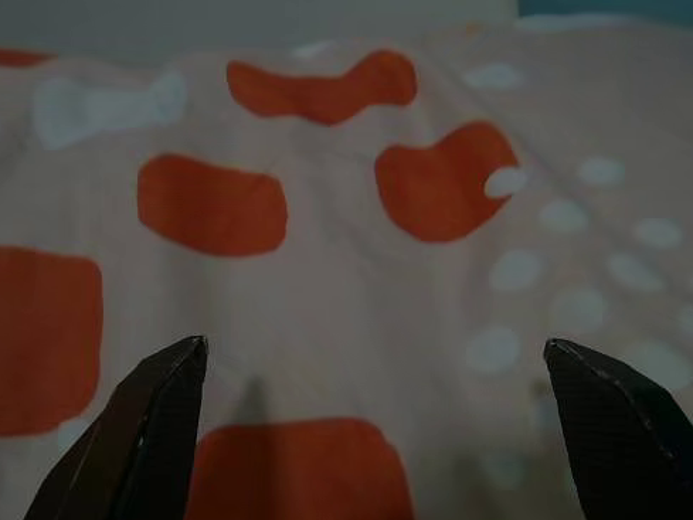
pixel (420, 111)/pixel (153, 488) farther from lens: pixel (420, 111)
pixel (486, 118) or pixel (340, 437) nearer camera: pixel (340, 437)
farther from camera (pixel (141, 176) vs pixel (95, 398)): pixel (141, 176)
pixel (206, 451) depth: 12.4 centimeters
